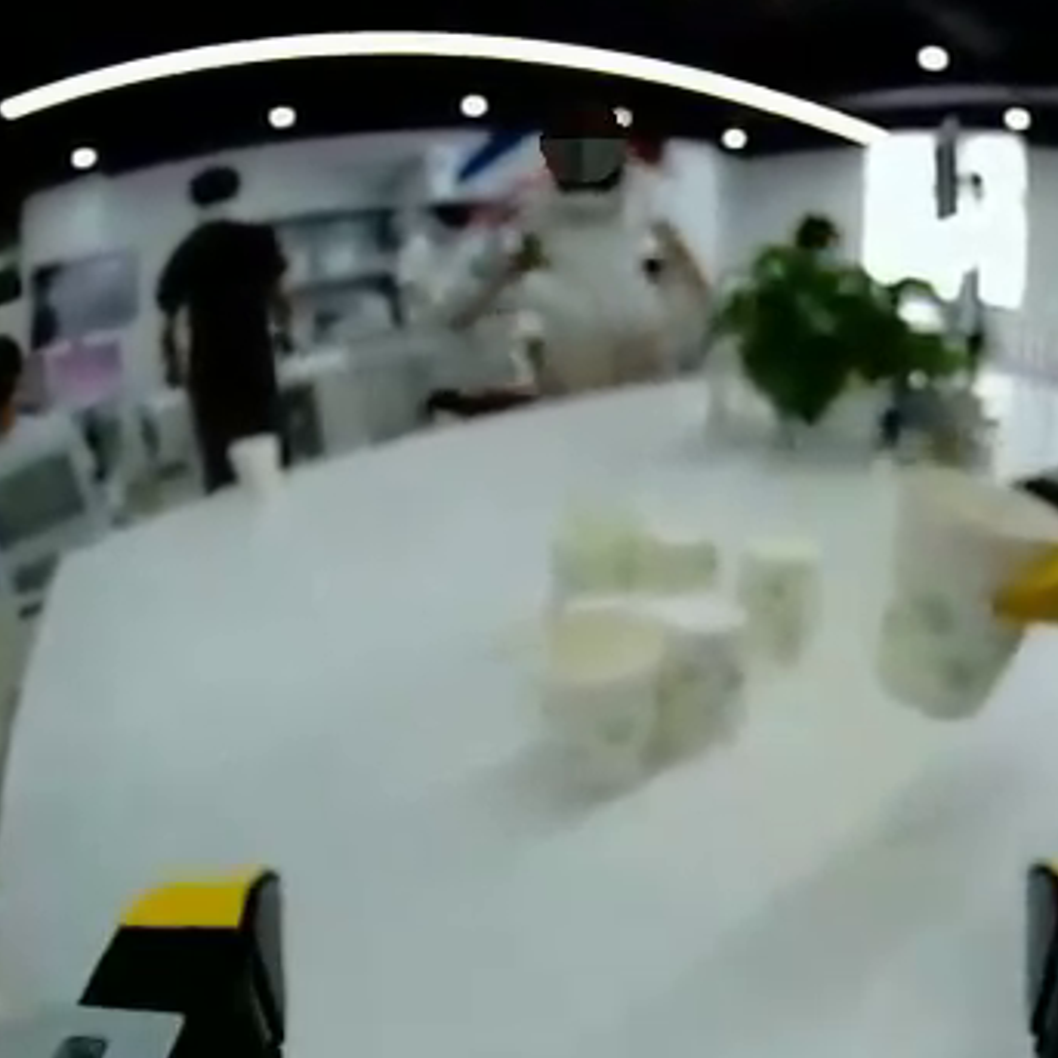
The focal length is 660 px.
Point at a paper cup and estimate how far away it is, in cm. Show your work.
Pixel: (603, 655)
Edge pixels: (544, 700), (658, 700)
Size in pixels = 658 − 544 = 114 px
Real size ≈ 6.2 cm
Depth = focal length × real size ÷ size in pixels = 660 × 6.2 ÷ 114 = 35.9 cm
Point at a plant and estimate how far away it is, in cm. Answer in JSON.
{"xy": [822, 331], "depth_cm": 81.0}
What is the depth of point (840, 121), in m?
4.759
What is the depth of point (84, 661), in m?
0.488
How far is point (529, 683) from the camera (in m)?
0.456
